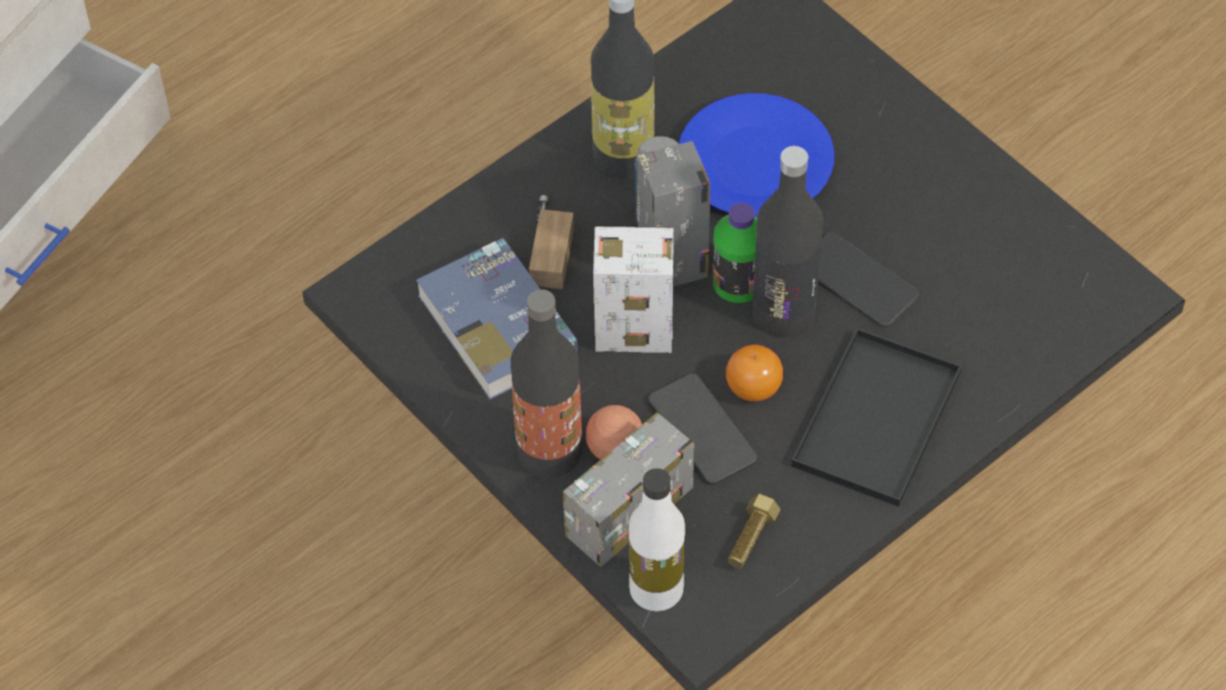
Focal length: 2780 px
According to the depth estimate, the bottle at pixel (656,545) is 300 centimetres from the camera.
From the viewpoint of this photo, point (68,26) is 400 centimetres away.
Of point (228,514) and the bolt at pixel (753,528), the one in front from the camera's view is the bolt at pixel (753,528).
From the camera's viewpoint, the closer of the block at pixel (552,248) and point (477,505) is the block at pixel (552,248).
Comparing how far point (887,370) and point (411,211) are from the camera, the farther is point (411,211).
